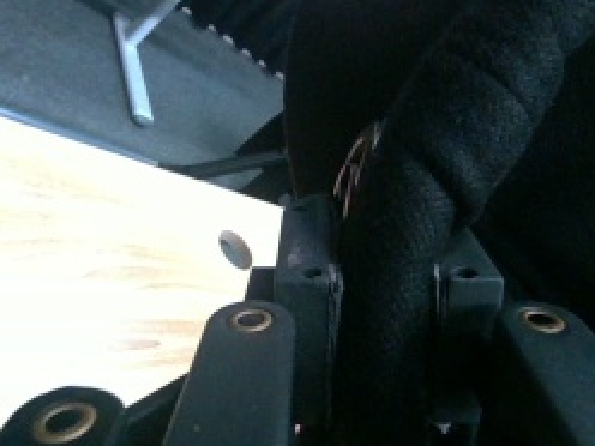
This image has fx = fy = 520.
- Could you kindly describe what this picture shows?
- A black robotic gripper has dark fabric between its jaws, beside a pale wooden tabletop, with a grey floor and a metal leg in the background.
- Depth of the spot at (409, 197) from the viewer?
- 77 mm from the camera.
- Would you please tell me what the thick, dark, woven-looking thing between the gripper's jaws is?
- It looks like a bunched-up piece of black fabric.
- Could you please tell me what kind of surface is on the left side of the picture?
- A light wood-grain tabletop
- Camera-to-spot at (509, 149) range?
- Approximately 77 mm.
